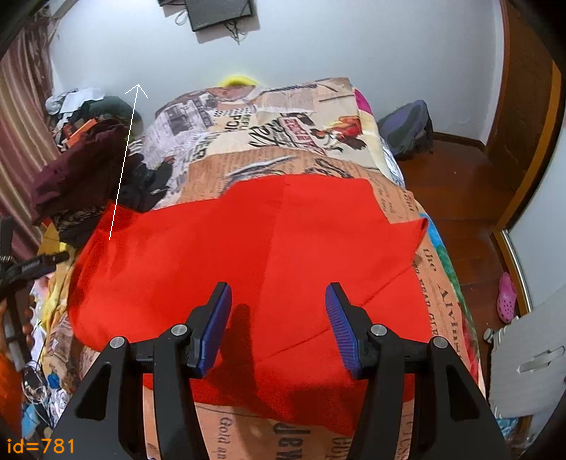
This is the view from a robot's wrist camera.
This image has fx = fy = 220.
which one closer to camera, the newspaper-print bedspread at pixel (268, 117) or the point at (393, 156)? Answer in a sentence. In this photo, of the newspaper-print bedspread at pixel (268, 117) and the point at (393, 156), the one closer to the camera is the newspaper-print bedspread at pixel (268, 117).
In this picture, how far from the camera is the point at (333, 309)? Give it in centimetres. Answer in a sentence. The depth of the point at (333, 309) is 10.0 cm.
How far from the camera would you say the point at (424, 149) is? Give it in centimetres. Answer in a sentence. Measured from the camera, the point at (424, 149) is 121.8 cm away.
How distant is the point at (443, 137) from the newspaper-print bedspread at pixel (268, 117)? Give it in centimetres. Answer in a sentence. Between the newspaper-print bedspread at pixel (268, 117) and the point at (443, 137), the distance is 172.0 cm.
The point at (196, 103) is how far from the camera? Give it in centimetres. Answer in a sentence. The camera depth at the point at (196, 103) is 64.1 cm.
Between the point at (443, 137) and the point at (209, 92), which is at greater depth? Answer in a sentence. Comparing the point at (209, 92) and the point at (443, 137), the more distant object is the point at (443, 137).
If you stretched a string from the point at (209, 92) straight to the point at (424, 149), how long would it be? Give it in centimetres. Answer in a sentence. A string stretched from the point at (209, 92) to the point at (424, 149) would measure 144.7 cm.
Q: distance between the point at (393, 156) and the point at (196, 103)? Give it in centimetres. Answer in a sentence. The actual distance between the point at (393, 156) and the point at (196, 103) is close to 116.6 cm.
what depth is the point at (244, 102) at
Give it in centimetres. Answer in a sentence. Along the camera's viewing axis, the point at (244, 102) is 65.6 cm out.
